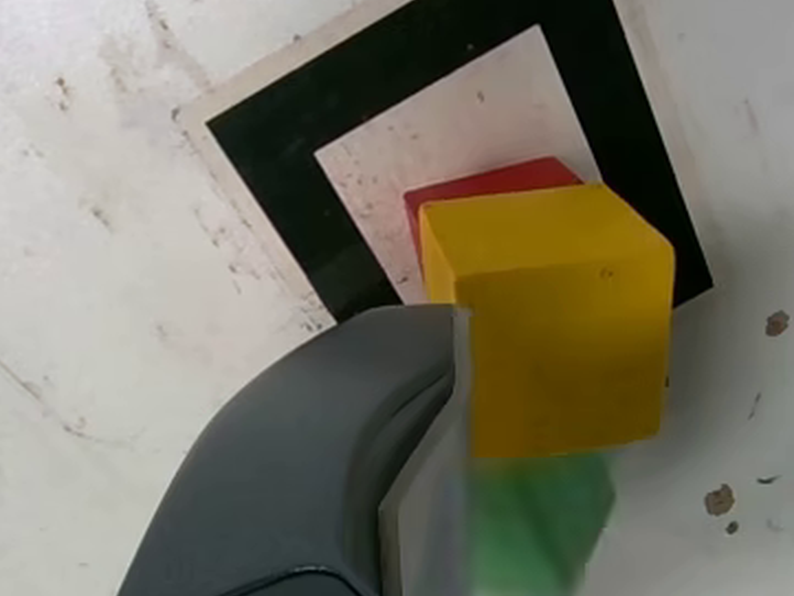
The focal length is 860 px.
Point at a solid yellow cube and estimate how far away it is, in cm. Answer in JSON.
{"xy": [564, 278], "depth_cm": 14.8}
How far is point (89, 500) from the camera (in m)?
0.245
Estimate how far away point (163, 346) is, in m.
0.225
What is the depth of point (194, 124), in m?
0.199
